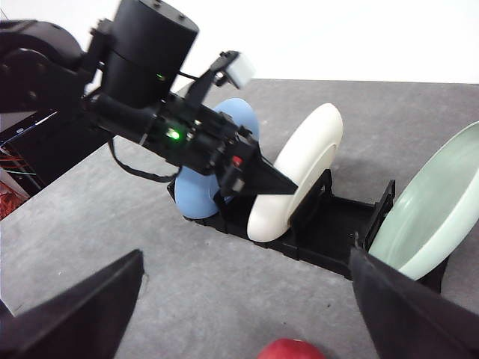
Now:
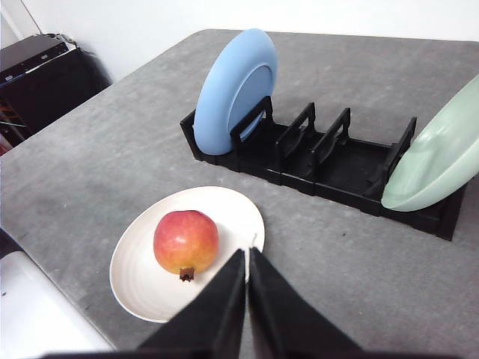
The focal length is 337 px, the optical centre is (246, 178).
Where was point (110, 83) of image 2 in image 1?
hidden
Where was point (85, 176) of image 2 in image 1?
[80, 239]
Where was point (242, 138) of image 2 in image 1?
[227, 200]
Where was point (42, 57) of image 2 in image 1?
[50, 109]
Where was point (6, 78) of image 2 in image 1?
[17, 131]
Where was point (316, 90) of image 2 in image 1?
hidden
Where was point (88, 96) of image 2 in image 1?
[97, 141]
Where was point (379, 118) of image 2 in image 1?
[365, 171]
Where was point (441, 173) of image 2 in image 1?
[408, 260]
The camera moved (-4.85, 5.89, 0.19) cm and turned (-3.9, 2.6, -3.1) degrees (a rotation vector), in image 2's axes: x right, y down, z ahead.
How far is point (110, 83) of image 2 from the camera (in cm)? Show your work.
Match in image 1: hidden, so can't triangulate
Estimated depth ≈ 173.8 cm
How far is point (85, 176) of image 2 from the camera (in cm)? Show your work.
Match in image 1: (80, 239)
Lens distortion: small
Without the rotation = (80, 239) rotated by (3.9, -2.6, 3.1) degrees = (60, 207)
Disparity in y = 207 - 176 = 31 px
Pixels from centre = 207 - 178 = 29 px
Depth = (focal length · move down - pixels from centre · move ahead) / disparity = (337 · 5.89 - 29 · 0.19) / 31 = (1984.93 - 5.51) / 31 = 1979.42 / 31 = 63.9 cm
